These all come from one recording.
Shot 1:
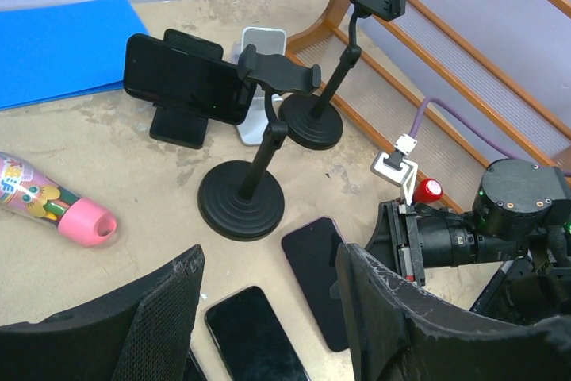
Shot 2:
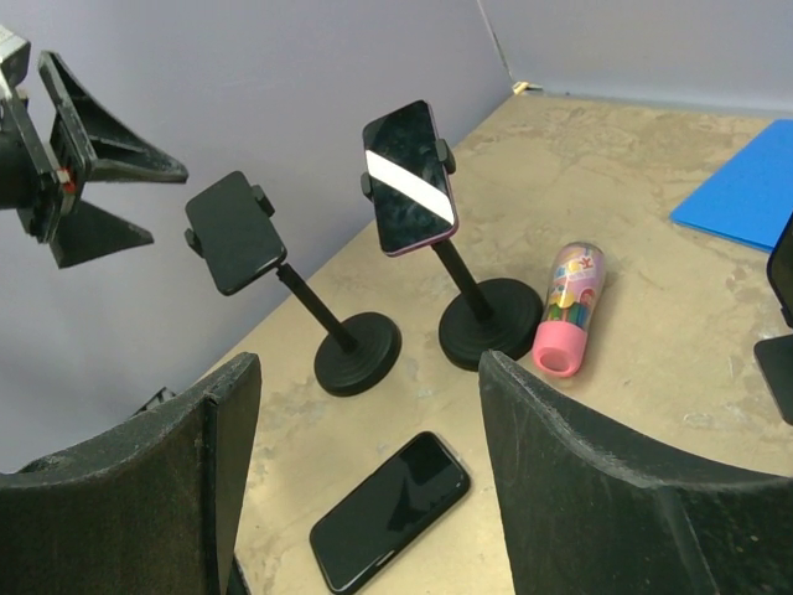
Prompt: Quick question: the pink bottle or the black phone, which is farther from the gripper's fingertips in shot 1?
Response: the pink bottle

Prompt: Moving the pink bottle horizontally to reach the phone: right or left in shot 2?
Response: left

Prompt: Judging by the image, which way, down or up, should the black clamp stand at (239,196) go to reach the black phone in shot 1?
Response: down

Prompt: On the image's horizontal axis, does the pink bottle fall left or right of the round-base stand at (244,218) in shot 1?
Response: left

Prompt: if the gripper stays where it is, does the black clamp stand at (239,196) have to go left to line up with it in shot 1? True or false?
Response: false

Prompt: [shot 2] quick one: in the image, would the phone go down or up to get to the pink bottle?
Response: up

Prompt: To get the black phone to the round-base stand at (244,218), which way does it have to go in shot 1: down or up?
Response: up

